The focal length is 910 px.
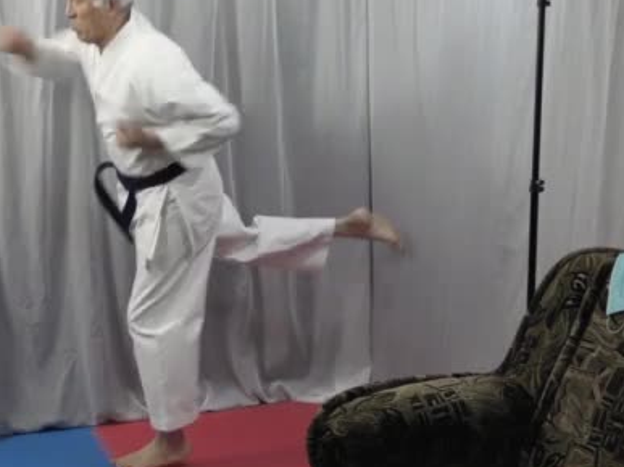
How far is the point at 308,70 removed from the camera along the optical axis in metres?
3.28

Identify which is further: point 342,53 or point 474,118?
point 342,53

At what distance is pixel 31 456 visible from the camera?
286 centimetres

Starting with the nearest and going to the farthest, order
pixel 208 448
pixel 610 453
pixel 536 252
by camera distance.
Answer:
1. pixel 610 453
2. pixel 536 252
3. pixel 208 448

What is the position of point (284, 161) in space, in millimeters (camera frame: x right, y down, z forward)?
(-99, -259, 3295)

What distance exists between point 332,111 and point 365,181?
288 millimetres

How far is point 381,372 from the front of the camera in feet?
11.3

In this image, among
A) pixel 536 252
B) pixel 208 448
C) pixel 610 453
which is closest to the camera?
pixel 610 453

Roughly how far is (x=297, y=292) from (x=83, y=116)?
3.32 ft

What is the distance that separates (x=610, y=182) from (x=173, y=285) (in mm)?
1259

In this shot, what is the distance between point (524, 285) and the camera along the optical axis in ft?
8.51

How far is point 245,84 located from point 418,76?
60 centimetres

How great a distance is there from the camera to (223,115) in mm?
2509

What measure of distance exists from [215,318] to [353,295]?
0.54 m

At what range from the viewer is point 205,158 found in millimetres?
2663

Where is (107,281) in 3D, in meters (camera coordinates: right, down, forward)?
(-0.70, 0.16, 3.14)

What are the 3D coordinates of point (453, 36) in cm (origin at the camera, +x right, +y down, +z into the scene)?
(44, -62, 287)

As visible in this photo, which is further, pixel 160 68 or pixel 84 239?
pixel 84 239

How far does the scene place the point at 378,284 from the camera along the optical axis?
3439 millimetres

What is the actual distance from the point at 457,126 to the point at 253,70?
767 millimetres

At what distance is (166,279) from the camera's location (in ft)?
8.84

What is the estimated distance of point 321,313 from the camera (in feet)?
11.3
